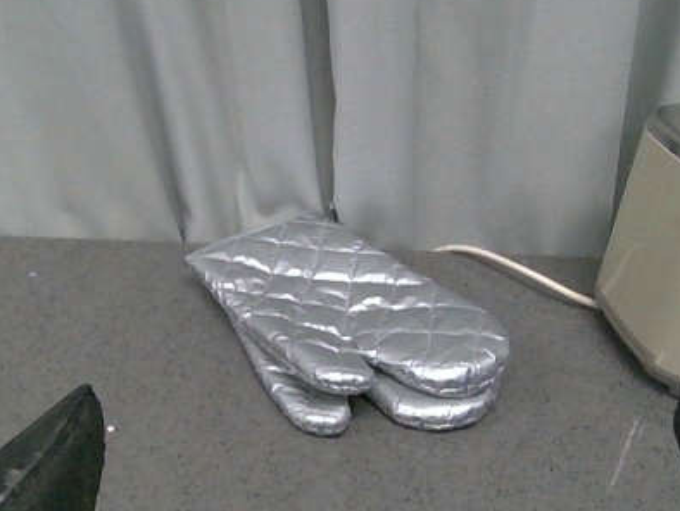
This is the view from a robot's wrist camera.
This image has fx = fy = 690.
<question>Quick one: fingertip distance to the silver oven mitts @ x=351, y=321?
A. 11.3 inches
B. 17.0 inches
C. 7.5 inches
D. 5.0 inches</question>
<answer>B</answer>
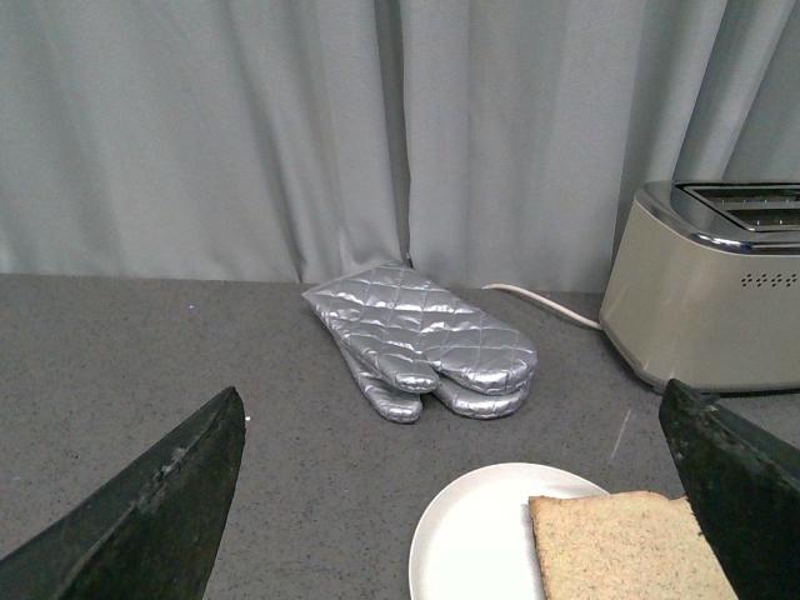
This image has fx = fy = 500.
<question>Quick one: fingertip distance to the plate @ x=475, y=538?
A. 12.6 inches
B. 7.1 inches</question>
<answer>A</answer>
